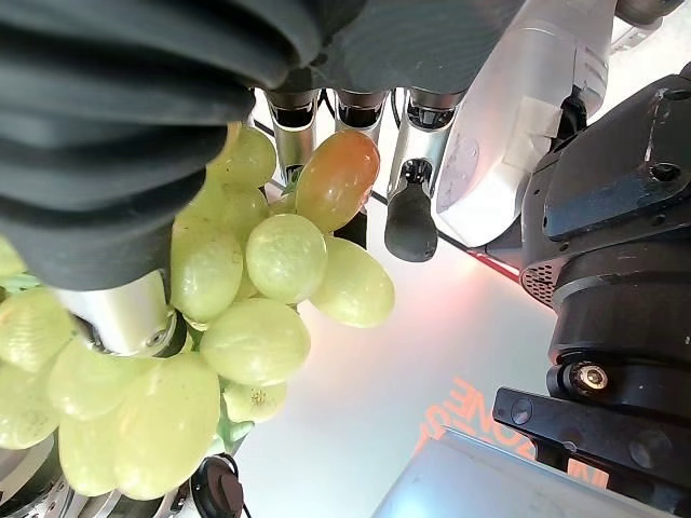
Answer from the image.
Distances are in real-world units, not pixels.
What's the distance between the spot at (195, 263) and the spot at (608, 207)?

I'd say 13.9 centimetres.

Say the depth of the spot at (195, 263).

8.8 centimetres.

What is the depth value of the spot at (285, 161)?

The camera is 14.6 centimetres from the spot at (285, 161).

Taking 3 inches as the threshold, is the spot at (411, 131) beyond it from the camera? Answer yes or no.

Yes

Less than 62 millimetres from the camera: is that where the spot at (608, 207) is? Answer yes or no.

No

